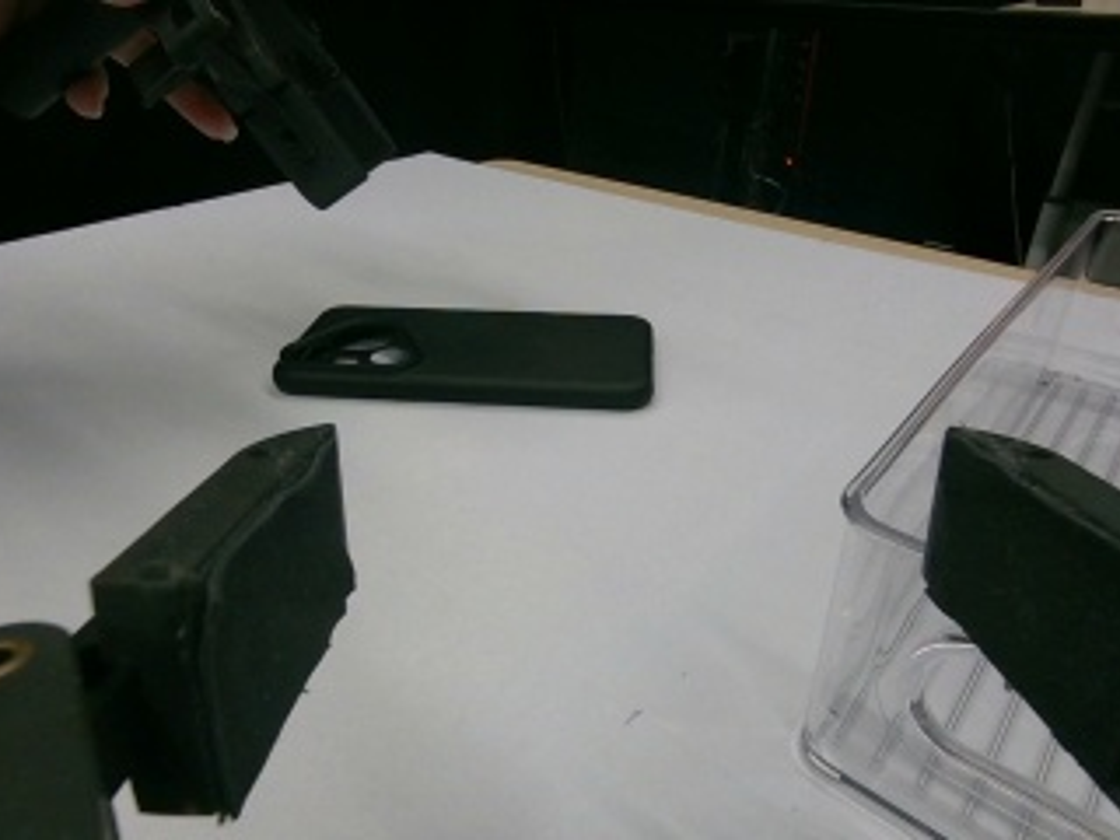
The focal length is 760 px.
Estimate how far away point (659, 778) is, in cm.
17.5
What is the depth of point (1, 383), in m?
0.337
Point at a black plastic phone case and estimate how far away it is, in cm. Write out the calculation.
Location: (561, 358)
Endpoints: (286, 348), (649, 364)
Span in pixels = √((649 − 286)² + (364 − 348)²) = 363 px
Actual span ≈ 16.3 cm
Distance from the camera = focal length × actual span / span in pixels = 760 × 16.3 / 363 = 34.1 cm
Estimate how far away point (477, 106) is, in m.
1.583
